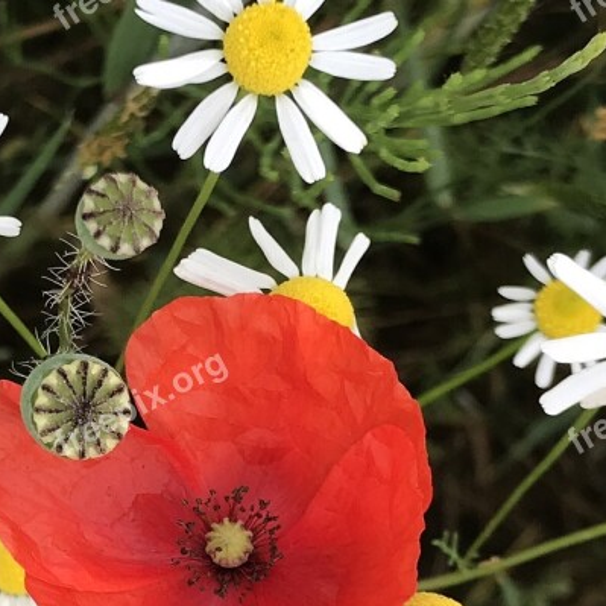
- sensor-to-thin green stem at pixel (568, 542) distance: 24.0 centimeters
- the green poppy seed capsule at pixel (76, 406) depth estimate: 20.7 centimeters
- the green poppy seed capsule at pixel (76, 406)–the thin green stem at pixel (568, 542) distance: 7.5 centimeters
